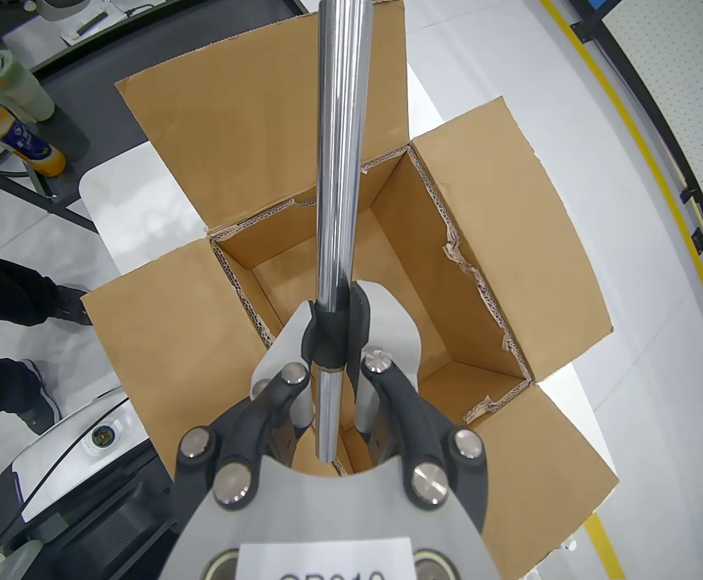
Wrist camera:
Which would the camera see as farther away: point x=229, y=205 or the dark table at x=61, y=110? Use a full sentence. -> Of point x=229, y=205 and the dark table at x=61, y=110, the one sitting further away is the dark table at x=61, y=110.
What depth does the camera see point x=512, y=28 at in centimetres? Use a full sentence. -> The depth at point x=512, y=28 is 146.8 cm.
Depth to point x=513, y=529, please. Answer in centimetres. Use a full sentence. -> The range from the camera to point x=513, y=529 is 22.6 cm.
Point x=619, y=311 — depth in centimetres? Use a full sentence. -> Point x=619, y=311 lies at roughly 130.4 cm from the camera.
Is point x=438, y=151 further away from the camera than point x=89, y=190? -> Nope.
Tell me the distance between the dark table at x=61, y=110 and point x=513, y=529. Answer in centimetres. Use a full sentence. -> Measured point to point, the dark table at x=61, y=110 and point x=513, y=529 are 108.9 cm apart.
